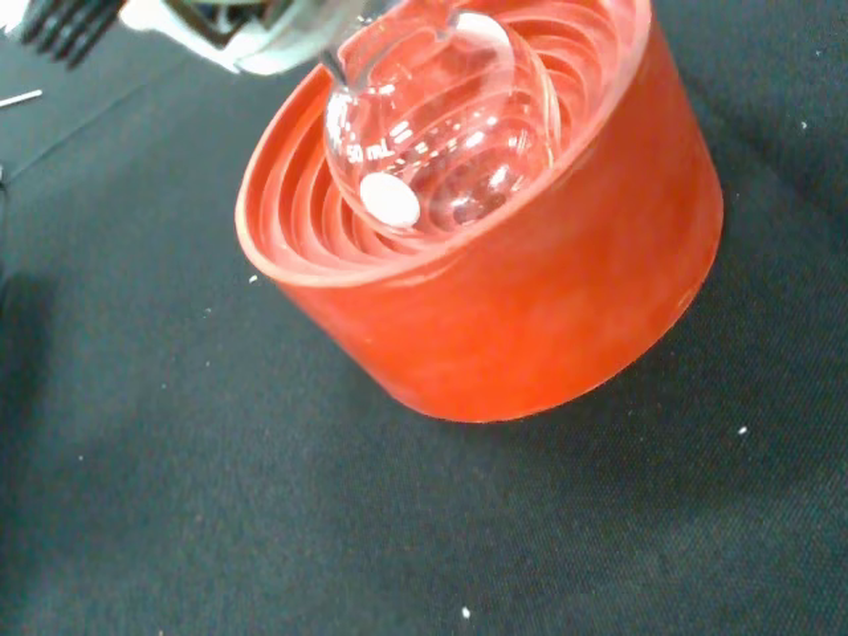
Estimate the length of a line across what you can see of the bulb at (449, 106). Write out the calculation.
Physical size ≈ 4.7 cm
Edge pixels: (333, 177), (535, 55)
Apparent size = √((535 − 333)² + (177 − 55)²) = 236 px
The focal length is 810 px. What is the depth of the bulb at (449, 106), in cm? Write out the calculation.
Depth = focal length × physical size ÷ apparent size = 810 × 4.7 ÷ 236 = 16.1 cm
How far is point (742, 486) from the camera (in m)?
0.137
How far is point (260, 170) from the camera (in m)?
0.188
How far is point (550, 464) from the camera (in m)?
0.159
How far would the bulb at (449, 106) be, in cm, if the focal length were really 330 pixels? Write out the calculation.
Depth = focal length × physical size ÷ apparent size = 330 × 4.7 ÷ 236 = 6.6 cm
